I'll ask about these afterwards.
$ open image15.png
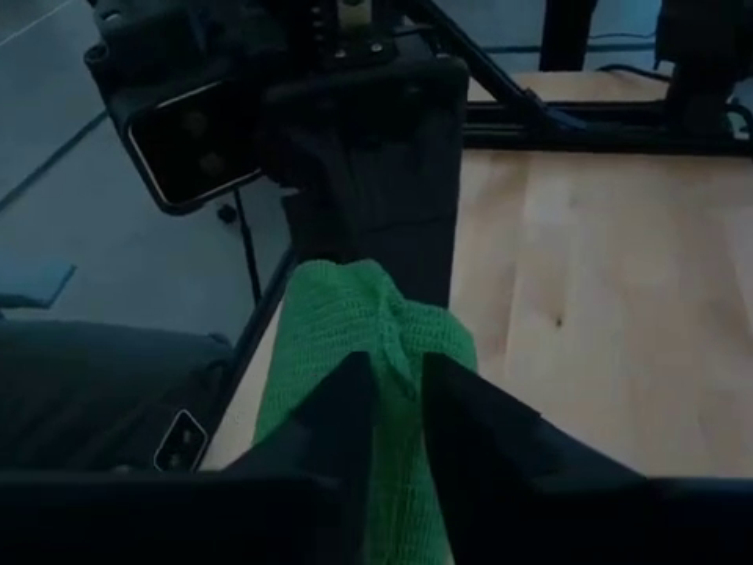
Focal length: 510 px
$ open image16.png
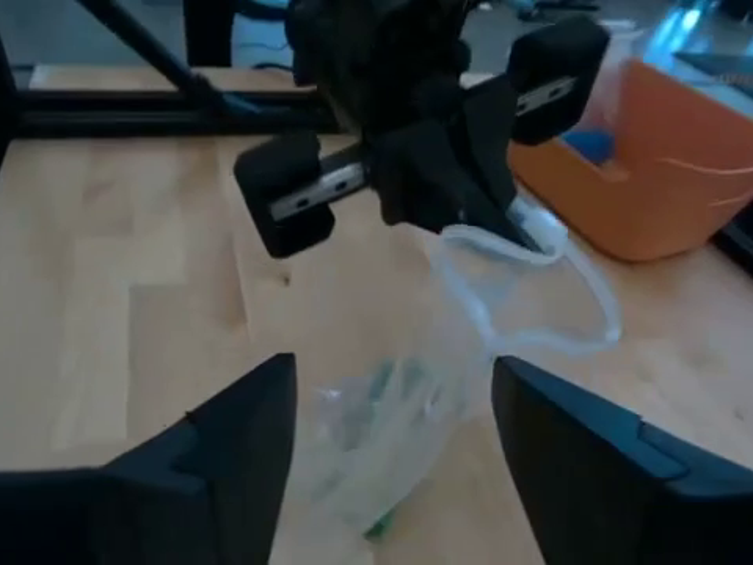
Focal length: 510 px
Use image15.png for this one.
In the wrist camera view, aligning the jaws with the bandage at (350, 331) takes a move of 9 millimetres to the left and 4 millimetres up.
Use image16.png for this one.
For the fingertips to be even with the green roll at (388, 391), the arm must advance 221 millimetres.
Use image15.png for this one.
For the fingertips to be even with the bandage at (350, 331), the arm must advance 11 millimetres.
